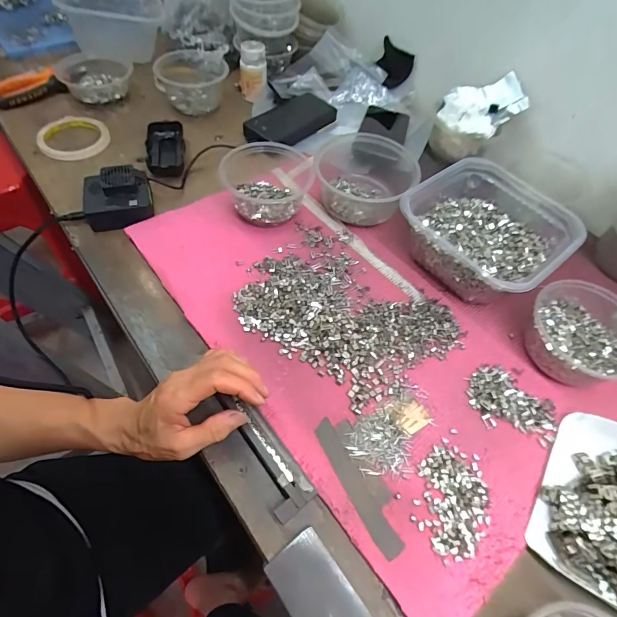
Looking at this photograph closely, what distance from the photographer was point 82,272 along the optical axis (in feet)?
3.506

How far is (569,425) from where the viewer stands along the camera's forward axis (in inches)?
15.42

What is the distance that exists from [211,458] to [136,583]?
0.286 m

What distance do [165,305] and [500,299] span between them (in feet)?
1.303

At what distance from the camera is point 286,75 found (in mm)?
708

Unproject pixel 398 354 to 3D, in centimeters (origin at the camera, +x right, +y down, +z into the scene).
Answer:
(9.7, 4.9, 42.5)

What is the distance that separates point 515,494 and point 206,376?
0.296 metres

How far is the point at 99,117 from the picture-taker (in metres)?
0.633

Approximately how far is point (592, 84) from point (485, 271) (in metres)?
0.343

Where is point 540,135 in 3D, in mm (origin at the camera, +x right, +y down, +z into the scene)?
(334, -250, 565)

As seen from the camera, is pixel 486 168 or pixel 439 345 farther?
pixel 486 168

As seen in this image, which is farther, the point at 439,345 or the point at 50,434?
the point at 439,345

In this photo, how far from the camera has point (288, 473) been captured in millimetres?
333

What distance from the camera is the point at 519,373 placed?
42.2cm

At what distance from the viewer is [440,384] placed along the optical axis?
0.412 meters

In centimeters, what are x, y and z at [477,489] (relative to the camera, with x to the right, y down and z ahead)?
(15.1, 16.2, 35.2)

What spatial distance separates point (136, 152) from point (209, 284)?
0.274m

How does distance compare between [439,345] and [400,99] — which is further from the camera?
[400,99]

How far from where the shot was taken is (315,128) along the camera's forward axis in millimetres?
630

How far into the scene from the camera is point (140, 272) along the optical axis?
0.470 metres

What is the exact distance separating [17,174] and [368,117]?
2.724ft

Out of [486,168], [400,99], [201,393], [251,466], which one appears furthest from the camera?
[400,99]

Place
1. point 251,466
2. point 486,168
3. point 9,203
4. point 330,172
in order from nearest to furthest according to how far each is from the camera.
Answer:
point 251,466 < point 486,168 < point 330,172 < point 9,203
